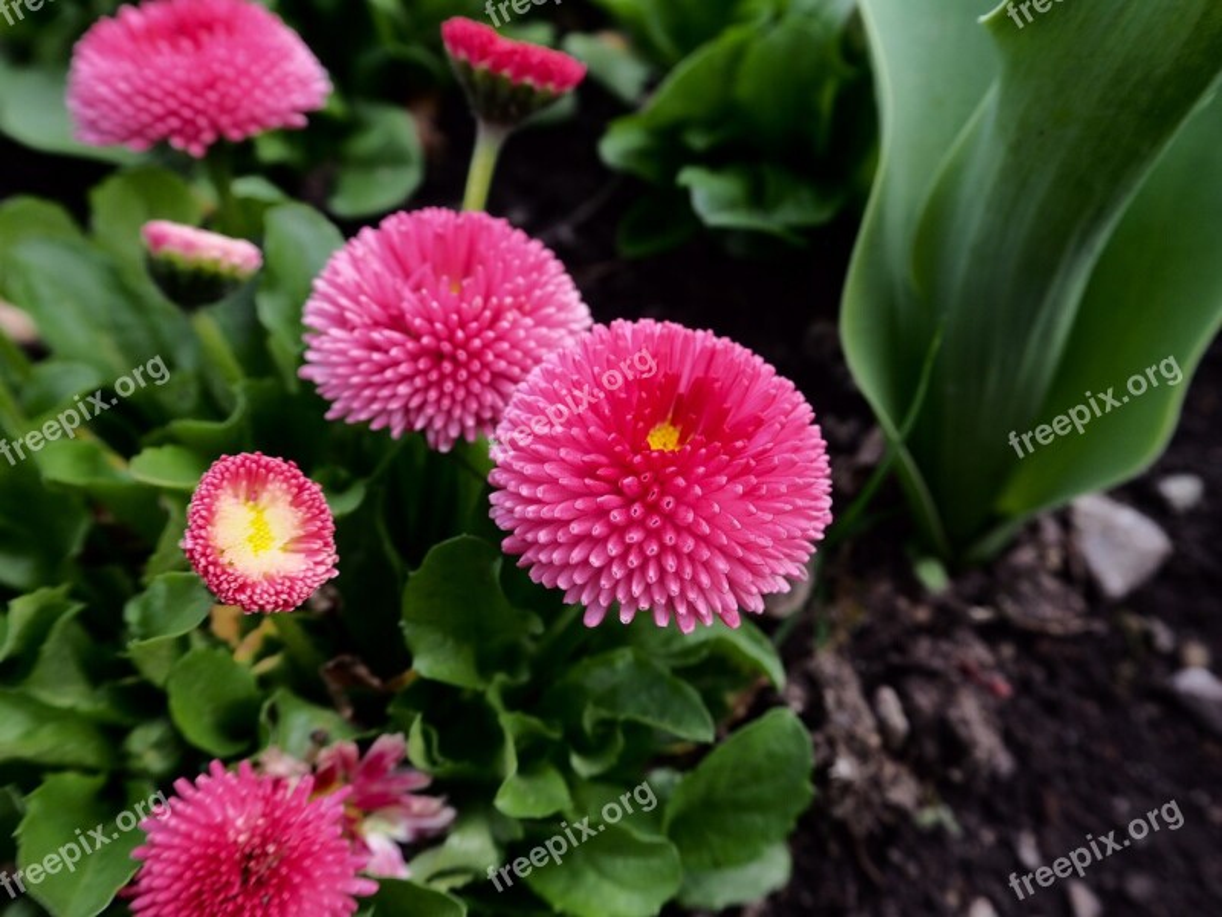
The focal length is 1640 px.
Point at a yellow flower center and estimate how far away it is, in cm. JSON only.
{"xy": [258, 532], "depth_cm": 20.8}
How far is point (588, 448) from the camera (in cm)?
20.5
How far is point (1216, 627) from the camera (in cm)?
32.5
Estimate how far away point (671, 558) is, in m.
0.205
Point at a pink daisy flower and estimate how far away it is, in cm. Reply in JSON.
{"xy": [662, 477], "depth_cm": 20.5}
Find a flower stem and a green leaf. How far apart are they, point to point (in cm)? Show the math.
Flower stem: at (223, 188), depth ≈ 27.0 cm
Green leaf: at (292, 277), depth ≈ 26.4 cm
Gap across the image ≈ 2.0 cm
Depth gap = 27.0 - 26.4 = 0.6 cm
Distance = sqrt(gap across the image^2 + depth gap^2) = sqrt(2.0^2 + 0.6^2) = 2.1 cm
